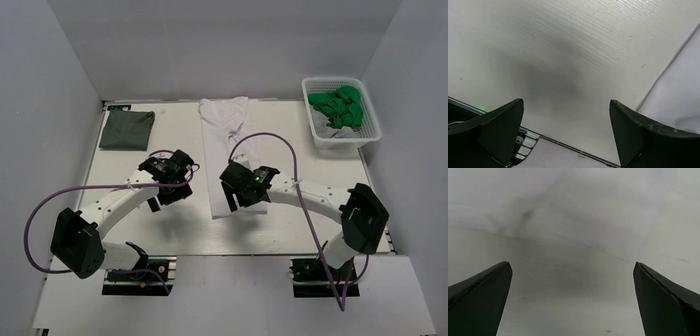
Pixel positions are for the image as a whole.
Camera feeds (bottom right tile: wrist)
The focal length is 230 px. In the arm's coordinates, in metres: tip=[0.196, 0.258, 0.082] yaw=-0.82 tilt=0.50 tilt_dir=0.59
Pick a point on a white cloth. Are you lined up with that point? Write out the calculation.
White cloth: at (540, 168)
Where the gripper would land: (568, 230)
Offset right in the picture ≈ -0.022 m
Offset up in the picture ≈ 0.057 m
Picture right, in the arm's axes = (cos(yaw), sin(yaw)) = (cos(-0.82), sin(-0.82)) = (0.682, -0.731)
Picture up, in the arm's axes = (-sin(yaw), cos(yaw)) = (0.731, 0.682)
Move = offset right × picture right + offset up × picture up = -0.022 × (0.682, -0.731) + 0.057 × (0.731, 0.682) = (0.027, 0.055) m
Goal = tip + move = (0.196, 0.258) + (0.027, 0.055) = (0.223, 0.313) m
Length of the move = √(0.027² + 0.055²) = 0.061 m
Lined up (within 0.02 m)? 0.061 ≥ 0.02, so no
